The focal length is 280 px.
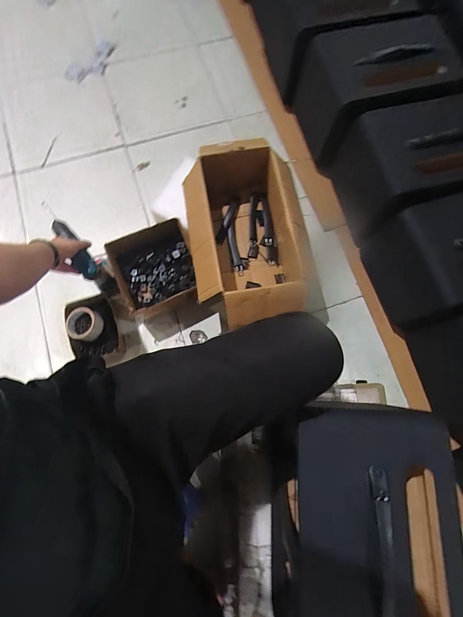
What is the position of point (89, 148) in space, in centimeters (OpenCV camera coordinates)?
(-52.1, -58.7, 103.9)

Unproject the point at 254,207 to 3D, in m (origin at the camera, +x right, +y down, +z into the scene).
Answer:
(0.072, -0.322, 0.902)

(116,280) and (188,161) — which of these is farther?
(188,161)

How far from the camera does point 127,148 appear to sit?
1.038m

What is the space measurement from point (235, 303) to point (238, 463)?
0.397 metres

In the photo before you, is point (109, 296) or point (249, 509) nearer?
point (249, 509)

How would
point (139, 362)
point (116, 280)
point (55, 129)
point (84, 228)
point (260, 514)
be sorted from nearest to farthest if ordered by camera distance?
point (139, 362)
point (260, 514)
point (116, 280)
point (84, 228)
point (55, 129)

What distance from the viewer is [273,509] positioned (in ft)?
2.186

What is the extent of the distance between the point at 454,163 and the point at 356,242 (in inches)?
12.28

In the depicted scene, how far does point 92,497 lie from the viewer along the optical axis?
0.328m

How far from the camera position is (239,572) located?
65.9 cm

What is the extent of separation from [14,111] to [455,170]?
1471 millimetres

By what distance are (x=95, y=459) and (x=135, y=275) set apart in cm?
61.8

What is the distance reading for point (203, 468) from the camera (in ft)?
2.412

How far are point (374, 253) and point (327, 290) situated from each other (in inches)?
7.26

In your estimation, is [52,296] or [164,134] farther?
[164,134]

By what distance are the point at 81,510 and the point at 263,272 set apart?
67.5 cm

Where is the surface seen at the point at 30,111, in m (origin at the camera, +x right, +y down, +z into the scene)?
(-0.769, -0.754, 1.085)

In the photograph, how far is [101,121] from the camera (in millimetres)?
1049

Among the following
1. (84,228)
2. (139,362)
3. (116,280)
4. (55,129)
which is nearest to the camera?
(139,362)

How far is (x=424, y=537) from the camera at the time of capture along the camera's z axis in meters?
0.498

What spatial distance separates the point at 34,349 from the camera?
0.887m

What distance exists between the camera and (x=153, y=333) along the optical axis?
34.69 inches
